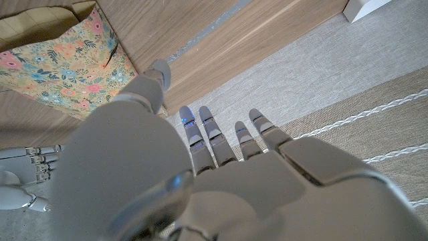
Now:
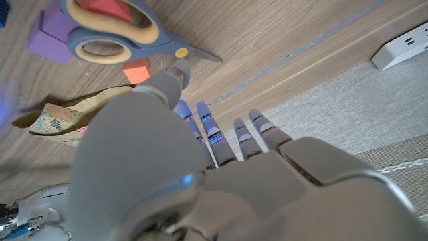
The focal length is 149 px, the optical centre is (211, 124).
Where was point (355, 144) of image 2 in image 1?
[323, 98]
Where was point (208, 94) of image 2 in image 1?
[170, 38]
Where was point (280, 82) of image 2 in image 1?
[251, 32]
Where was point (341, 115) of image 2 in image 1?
[312, 71]
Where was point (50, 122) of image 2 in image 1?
out of view
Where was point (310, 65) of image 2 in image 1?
[281, 11]
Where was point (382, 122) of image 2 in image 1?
[348, 74]
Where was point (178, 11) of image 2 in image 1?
out of view
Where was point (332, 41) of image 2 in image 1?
out of view
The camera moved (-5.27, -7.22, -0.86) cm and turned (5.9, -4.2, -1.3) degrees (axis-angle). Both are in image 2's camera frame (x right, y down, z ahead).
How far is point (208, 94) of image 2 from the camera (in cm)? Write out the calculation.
In image 1: (170, 38)
Lens distortion: small, but non-square pixels can throw off triangulation
Estimated depth ≈ 34.9 cm
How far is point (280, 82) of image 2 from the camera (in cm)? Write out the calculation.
In image 1: (251, 32)
Lens distortion: small, but non-square pixels can throw off triangulation
Estimated depth ≈ 41.2 cm
